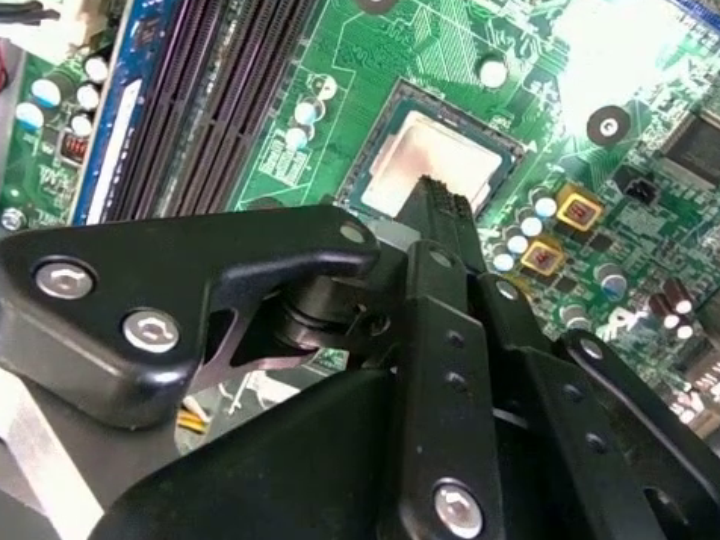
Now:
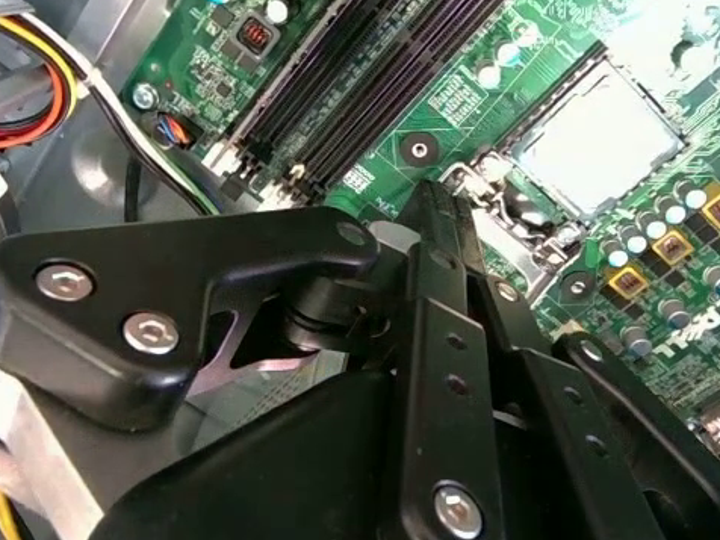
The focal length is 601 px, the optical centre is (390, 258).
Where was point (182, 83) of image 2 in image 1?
[41, 201]
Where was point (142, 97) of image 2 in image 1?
[10, 220]
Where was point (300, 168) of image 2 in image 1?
hidden
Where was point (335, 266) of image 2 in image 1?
on the gripper
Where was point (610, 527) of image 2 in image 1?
on the gripper
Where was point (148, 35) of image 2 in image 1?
[2, 164]
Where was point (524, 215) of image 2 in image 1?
hidden
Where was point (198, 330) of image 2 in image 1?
on the gripper
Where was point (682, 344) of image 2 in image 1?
hidden
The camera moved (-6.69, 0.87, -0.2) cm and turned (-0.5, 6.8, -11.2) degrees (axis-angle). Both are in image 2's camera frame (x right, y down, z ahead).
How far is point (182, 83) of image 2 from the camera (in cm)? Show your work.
In image 1: (41, 201)
Lens distortion: small
Without the rotation = (41, 201) rotated by (0.5, -6.8, 11.2) degrees = (-42, 111)
Disparity in x = -42 − 182 = -224 px
Pixels from centre = -42 − 390 = -432 px
Depth = (focal length × move right − pixels from centre × move ahead) ÷ disparity = (601 × (-6.69) − (-432) × (-0.2)) ÷ (-224) = (-4020.69 − 86.4) ÷ (-224) = -4107.09 ÷ (-224) = 18.3 cm
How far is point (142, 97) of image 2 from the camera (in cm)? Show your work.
In image 1: (10, 220)
Lens distortion: small
Without the rotation = (10, 220) rotated by (0.5, -6.8, 11.2) degrees = (-81, 124)
Disparity in x = -81 − 142 = -223 px
Pixels from centre = -81 − 390 = -471 px
Depth = (focal length × move right − pixels from centre × move ahead) ÷ disparity = (601 × (-6.69) − (-471) × (-0.2)) ÷ (-223) = (-4020.69 − 94.2) ÷ (-223) = -4114.89 ÷ (-223) = 18.5 cm
